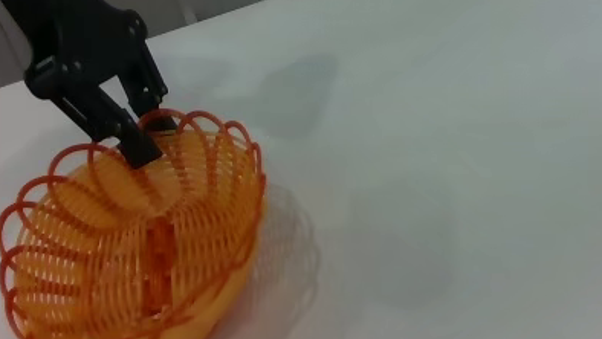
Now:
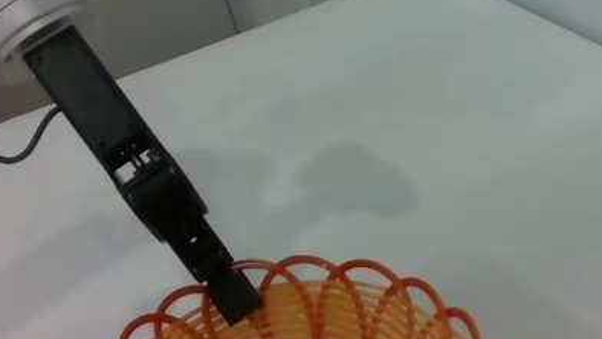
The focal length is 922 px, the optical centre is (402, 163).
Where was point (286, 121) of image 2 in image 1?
[401, 66]
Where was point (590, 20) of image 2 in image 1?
out of view
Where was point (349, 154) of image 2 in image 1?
[468, 104]
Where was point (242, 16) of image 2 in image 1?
out of view
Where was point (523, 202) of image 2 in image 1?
out of view
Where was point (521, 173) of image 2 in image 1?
out of view
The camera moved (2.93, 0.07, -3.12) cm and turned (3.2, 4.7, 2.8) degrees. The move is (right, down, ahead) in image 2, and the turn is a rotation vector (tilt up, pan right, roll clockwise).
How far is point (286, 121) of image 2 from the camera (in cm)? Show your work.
Same point in image 1: (401, 66)
Lens distortion: small
With the camera's turn undone = (401, 66) rotated by (-3.2, -4.7, -2.8) degrees = (322, 120)
Disparity in x = 322 - 286 = 36 px
Pixels from centre = 322 - 402 = -80 px
Depth = (focal length * move right - pixels from centre * move ahead) / disparity = (922 * 2.93 - (-80) * (-3.12)) / 36 = (2701.46 - 249.6) / 36 = 2451.86 / 36 = 68.1 cm
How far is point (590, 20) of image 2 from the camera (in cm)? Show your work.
Same point in image 1: out of view, so can't triangulate
Depth ~ 70.7 cm
